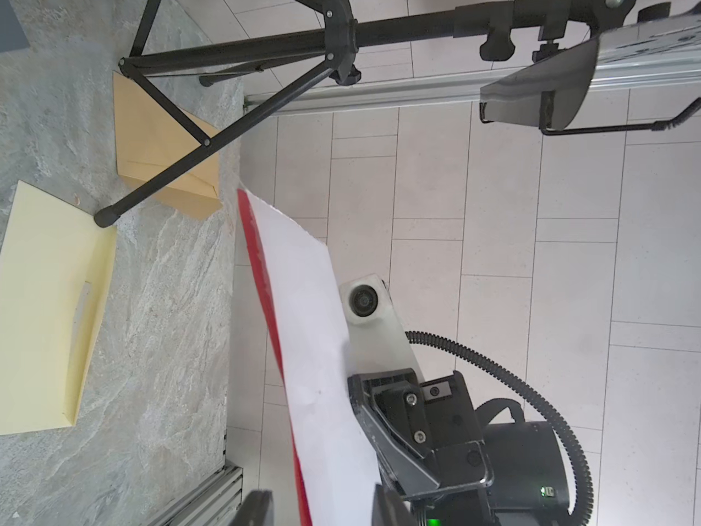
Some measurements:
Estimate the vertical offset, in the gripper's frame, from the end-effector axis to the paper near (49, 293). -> Go 8.1 cm down.
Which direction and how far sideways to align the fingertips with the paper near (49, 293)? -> Close to 28.1 cm to the left.
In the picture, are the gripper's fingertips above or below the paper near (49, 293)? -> In the picture, the gripper's fingertips are below the paper near (49, 293).
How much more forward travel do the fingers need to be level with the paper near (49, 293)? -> Roughly 27.3 cm ahead of the tips.
